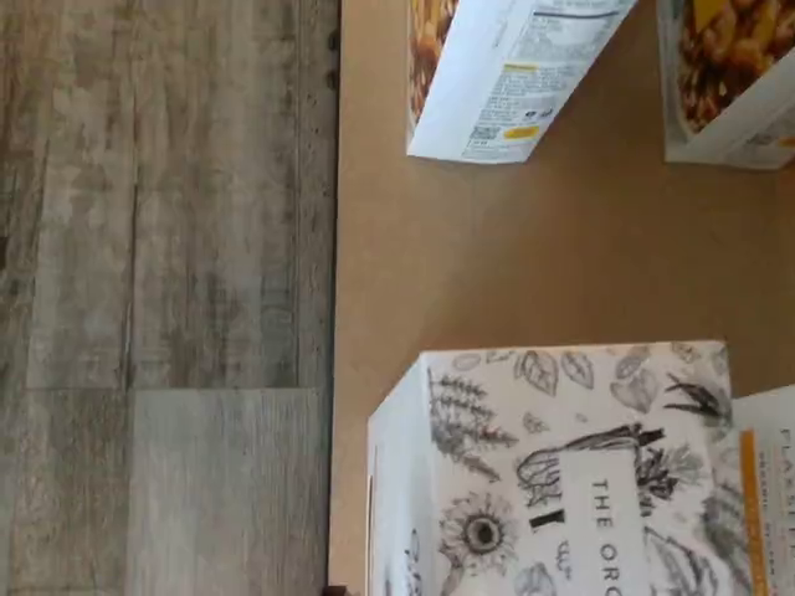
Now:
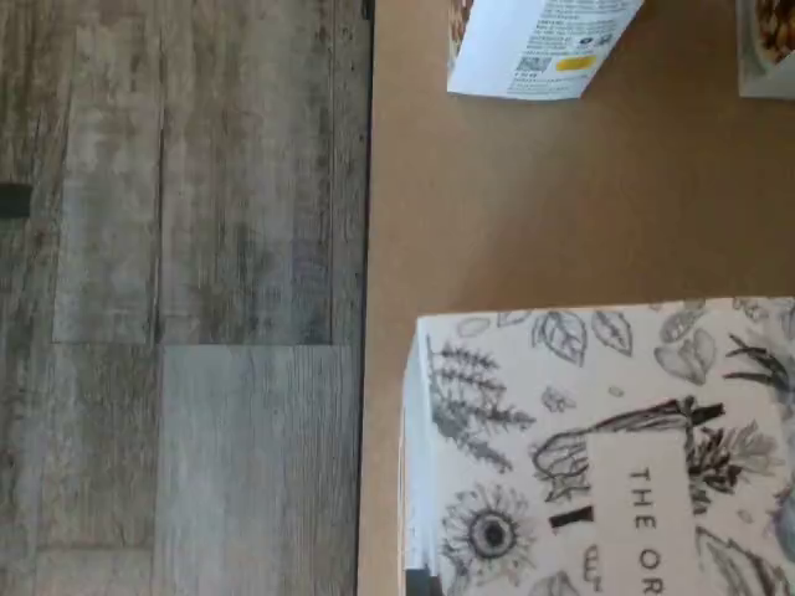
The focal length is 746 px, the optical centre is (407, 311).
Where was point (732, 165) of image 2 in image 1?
[661, 222]
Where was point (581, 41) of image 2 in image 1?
[526, 114]
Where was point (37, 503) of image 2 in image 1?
[9, 546]
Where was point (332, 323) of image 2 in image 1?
[298, 367]
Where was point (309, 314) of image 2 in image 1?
[277, 359]
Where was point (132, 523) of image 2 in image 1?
[102, 564]
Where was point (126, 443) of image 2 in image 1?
[97, 486]
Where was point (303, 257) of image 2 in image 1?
[271, 305]
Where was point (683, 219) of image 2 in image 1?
[619, 270]
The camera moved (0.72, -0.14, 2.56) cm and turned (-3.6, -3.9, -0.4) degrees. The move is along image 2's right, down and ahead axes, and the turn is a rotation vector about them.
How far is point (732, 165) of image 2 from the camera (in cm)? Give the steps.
Same point in image 1: (661, 222)
Lens distortion: small
With the camera's turn undone = (661, 222) rotated by (3.6, 3.9, 0.4) degrees = (723, 173)
Shift in x = 723 - 732 = -9 px, too small to triangulate
Depth ≈ 32.4 cm
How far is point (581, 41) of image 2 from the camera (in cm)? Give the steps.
Same point in image 1: (526, 114)
Lens distortion: small
With the camera's turn undone = (526, 114) rotated by (3.6, 3.9, 0.4) degrees = (583, 61)
Shift in y = 61 - 41 = 20 px
Pixels from centre = 61 - 311 = -250 px
Depth = (focal length × move down - pixels from centre × move ahead) / shift = (746 × (-0.14) - (-250) × 2.56) / 20 = (-104.44 - (-640)) / 20 = 535.56 / 20 = 26.8 cm
